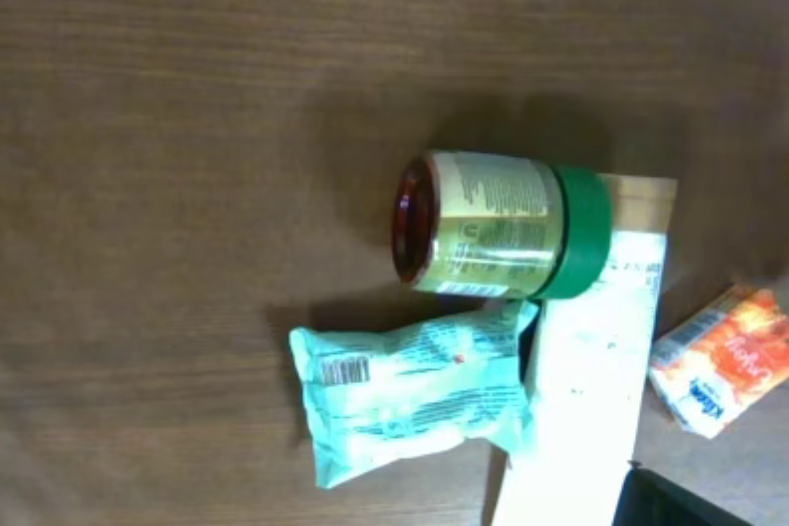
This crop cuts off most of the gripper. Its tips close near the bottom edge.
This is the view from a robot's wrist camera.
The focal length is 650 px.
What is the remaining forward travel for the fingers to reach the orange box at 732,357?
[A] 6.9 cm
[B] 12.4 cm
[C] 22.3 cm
C

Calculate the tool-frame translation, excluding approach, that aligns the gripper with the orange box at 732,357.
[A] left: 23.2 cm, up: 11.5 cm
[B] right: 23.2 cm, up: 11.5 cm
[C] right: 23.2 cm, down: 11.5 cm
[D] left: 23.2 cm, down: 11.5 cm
C

